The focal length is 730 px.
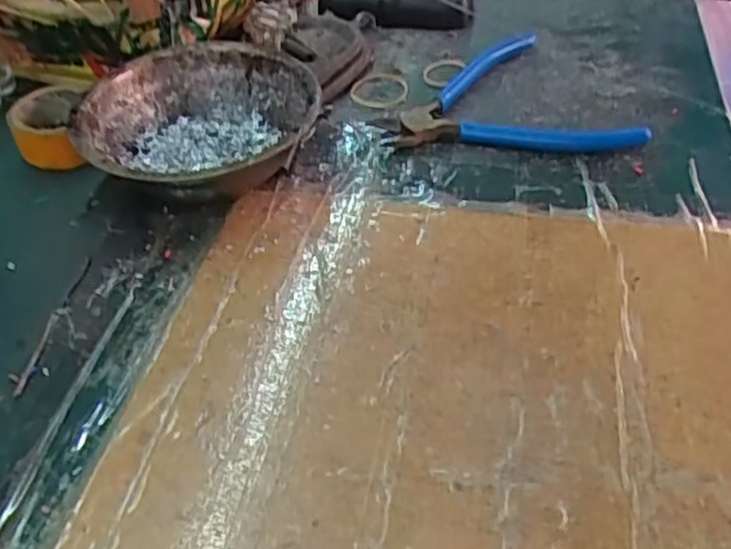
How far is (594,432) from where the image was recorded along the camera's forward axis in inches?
10.51

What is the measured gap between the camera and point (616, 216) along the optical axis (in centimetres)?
36.0

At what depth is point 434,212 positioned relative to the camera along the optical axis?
365 millimetres

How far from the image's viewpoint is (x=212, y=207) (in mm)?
375

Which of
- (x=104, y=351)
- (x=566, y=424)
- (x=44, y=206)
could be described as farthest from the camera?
(x=44, y=206)

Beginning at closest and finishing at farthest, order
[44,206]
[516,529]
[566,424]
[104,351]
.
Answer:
[516,529] < [566,424] < [104,351] < [44,206]

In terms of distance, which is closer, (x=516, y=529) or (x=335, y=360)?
(x=516, y=529)

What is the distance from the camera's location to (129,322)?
1.060 feet

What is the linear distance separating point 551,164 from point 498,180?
1.35 inches

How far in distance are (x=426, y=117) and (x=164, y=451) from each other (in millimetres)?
243

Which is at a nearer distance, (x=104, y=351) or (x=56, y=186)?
(x=104, y=351)

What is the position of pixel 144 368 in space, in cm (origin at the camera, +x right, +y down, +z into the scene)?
(-9.1, 3.9, 30.0)

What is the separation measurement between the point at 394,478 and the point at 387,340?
64 millimetres

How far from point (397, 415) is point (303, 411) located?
0.036 meters

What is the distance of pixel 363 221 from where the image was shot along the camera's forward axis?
1.186 feet

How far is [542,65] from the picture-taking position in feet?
1.558

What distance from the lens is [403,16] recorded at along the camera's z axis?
51.0 centimetres

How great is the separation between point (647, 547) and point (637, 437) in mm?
42

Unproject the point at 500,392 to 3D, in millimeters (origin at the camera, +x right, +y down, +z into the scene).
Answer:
(52, 46, 282)

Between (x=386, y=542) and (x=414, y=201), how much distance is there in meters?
0.188

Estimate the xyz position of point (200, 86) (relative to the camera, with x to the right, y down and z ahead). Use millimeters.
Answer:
(-97, -111, 430)

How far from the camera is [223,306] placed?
321 mm

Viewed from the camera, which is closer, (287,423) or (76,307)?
(287,423)
